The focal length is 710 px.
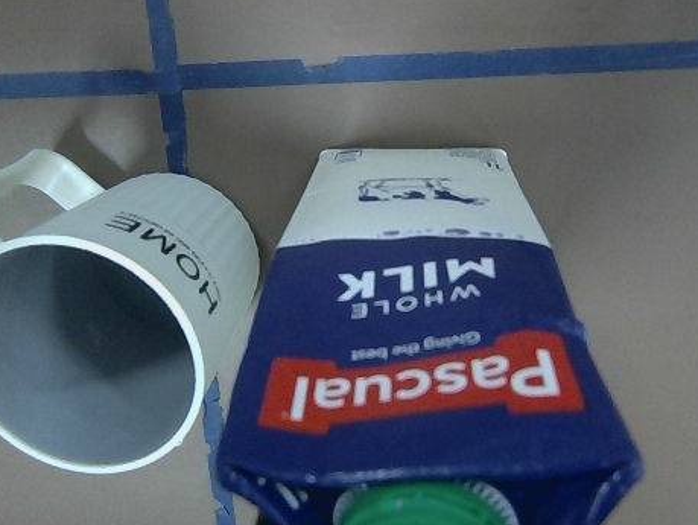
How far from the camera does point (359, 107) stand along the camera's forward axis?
0.915ft

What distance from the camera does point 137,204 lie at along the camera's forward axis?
0.250m

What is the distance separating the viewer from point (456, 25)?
265mm

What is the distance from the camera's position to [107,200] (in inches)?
9.85

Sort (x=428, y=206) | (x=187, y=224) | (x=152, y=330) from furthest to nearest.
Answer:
1. (x=152, y=330)
2. (x=187, y=224)
3. (x=428, y=206)

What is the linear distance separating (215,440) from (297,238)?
0.576 ft

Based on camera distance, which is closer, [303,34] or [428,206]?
[428,206]

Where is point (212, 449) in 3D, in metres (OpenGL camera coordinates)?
(-0.066, -0.091, -0.343)

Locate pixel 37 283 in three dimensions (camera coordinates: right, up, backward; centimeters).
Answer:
(-11.3, -0.8, -25.6)

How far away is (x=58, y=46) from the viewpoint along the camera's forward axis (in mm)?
280

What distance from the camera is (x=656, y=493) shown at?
0.333 m

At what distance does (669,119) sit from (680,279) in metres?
0.068

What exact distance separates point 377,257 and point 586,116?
13.6 centimetres

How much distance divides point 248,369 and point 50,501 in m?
0.270

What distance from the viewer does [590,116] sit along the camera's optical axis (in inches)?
10.75

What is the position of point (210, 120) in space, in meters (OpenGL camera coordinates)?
(-0.056, 0.057, -0.286)

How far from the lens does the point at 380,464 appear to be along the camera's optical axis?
0.409 ft

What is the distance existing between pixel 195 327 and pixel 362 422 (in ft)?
0.329

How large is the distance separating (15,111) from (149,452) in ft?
0.508

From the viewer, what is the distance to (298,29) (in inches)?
10.63

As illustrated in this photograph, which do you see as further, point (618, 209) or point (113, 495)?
point (113, 495)

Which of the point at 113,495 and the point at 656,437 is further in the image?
the point at 113,495

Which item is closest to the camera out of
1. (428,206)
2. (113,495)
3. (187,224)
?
(428,206)
